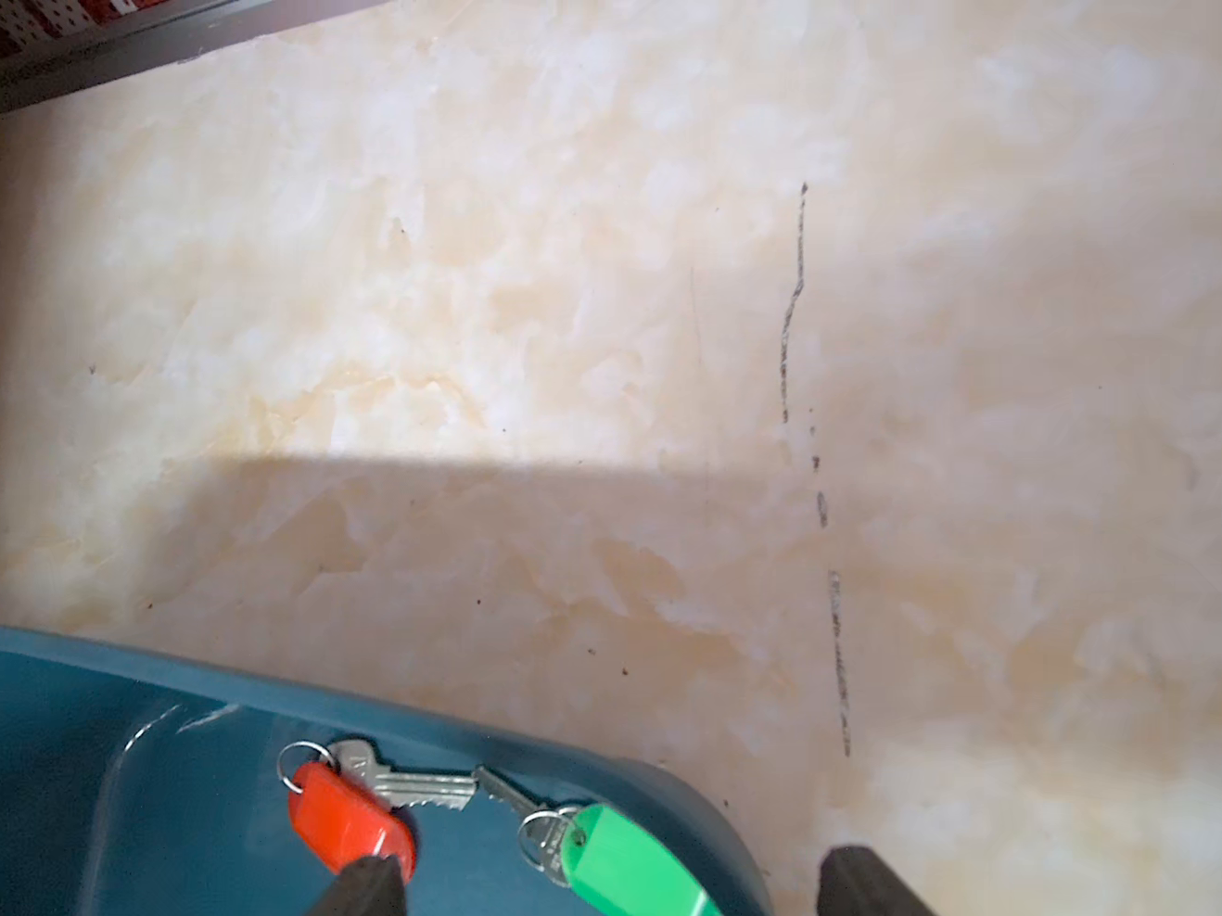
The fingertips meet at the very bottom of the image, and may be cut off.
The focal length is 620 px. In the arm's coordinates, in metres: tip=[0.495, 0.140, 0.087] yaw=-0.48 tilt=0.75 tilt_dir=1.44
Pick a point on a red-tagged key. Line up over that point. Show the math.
Red-tagged key: pixel (341, 820)
Going straight down, the gripper lands at: (690, 822)
Gap right in the picture ≈ -0.102 m
Gap up in the picture ≈ -0.005 m
Picture right, in the arm's axes = (cos(yaw), sin(yaw)) = (cos(-0.48), sin(-0.48)) = (0.887, -0.462)
Picture up, in the arm's axes = (-sin(yaw), cos(yaw)) = (0.462, 0.887)
Move = gap right × picture right + gap up × picture up = -0.102 × (0.887, -0.462) + (-0.005) × (0.462, 0.887) = (-0.093, 0.043) m
New position = tip + move = (0.495, 0.140) + (-0.093, 0.043) = (0.402, 0.183) m
Distance to move = √((-0.093)² + 0.043²) = 0.102 m
Already lined up (within 0.02 m)? 0.102 ≥ 0.02, so no
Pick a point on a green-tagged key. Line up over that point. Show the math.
Green-tagged key: pixel (589, 847)
Going straight down, the gripper lands at: (690, 822)
Gap right in the picture ≈ -0.026 m
Gap up in the picture ≈ -0.007 m
Picture right, in the arm's axes = (cos(yaw), sin(yaw)) = (cos(-0.48), sin(-0.48)) = (0.887, -0.462)
Picture up, in the arm's axes = (-sin(yaw), cos(yaw)) = (0.462, 0.887)
Move = gap right × picture right + gap up × picture up = -0.026 × (0.887, -0.462) + (-0.007) × (0.462, 0.887) = (-0.026, 0.006) m
New position = tip + move = (0.495, 0.140) + (-0.026, 0.006) = (0.469, 0.146) m
Distance to move = √((-0.026)² + 0.006²) = 0.027 m
Already lined up (within 0.02 m)? 0.027 ≥ 0.02, so no
